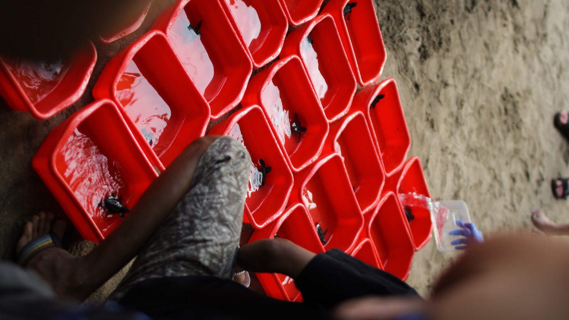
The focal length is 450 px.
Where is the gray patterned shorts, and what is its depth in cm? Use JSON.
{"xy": [199, 222], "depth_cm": 87.8}
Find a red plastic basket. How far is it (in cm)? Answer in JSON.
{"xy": [85, 175], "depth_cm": 109.5}
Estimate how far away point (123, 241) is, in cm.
88.1
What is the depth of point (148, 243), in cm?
88.6
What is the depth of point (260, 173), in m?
1.440
